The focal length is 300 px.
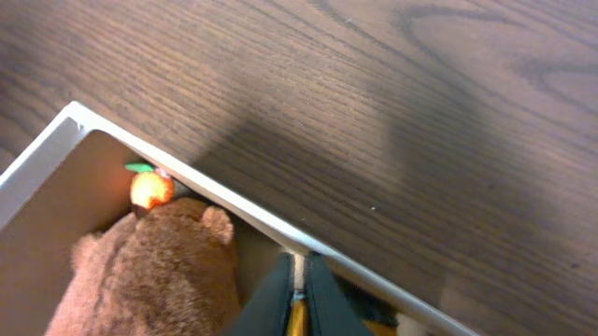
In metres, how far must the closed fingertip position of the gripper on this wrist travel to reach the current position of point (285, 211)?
0.102

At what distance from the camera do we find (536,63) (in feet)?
0.777

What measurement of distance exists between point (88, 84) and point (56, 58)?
3.5 centimetres

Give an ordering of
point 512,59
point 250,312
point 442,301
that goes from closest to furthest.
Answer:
point 250,312, point 442,301, point 512,59

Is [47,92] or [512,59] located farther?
[512,59]

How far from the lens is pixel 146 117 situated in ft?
0.695

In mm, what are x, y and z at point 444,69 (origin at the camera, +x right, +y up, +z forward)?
(114, 75, 232)

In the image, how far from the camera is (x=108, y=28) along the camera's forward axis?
9.13 inches

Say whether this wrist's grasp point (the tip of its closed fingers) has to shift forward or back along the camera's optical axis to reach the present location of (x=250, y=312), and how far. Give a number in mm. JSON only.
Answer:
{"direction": "back", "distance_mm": 36}

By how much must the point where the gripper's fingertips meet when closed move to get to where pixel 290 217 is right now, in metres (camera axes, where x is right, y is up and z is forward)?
(-0.004, 0.003, 0.100)

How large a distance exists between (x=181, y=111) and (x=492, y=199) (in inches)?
8.79

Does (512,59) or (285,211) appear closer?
(285,211)

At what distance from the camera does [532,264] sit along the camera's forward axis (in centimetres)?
19.3

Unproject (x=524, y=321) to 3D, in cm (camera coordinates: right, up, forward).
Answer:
(13.9, -9.4, 18.2)

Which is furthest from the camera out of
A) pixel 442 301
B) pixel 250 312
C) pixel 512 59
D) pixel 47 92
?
pixel 512 59

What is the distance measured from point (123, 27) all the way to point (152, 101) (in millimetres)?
71

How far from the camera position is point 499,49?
24.0 cm

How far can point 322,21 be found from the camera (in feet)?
0.792

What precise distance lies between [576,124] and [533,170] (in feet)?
0.177

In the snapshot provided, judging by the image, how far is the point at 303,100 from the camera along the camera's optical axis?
0.220 m

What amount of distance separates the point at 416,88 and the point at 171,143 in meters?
0.182

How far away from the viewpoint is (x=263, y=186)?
7.91 inches

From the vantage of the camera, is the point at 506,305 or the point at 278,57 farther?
the point at 278,57

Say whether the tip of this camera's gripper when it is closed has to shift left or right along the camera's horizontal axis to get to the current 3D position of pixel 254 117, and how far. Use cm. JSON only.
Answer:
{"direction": "left", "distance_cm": 2.9}

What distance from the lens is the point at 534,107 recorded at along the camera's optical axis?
0.740ft

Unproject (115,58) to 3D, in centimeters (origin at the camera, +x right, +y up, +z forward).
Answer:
(-13.5, 8.1, 22.4)

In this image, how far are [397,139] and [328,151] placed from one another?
51mm
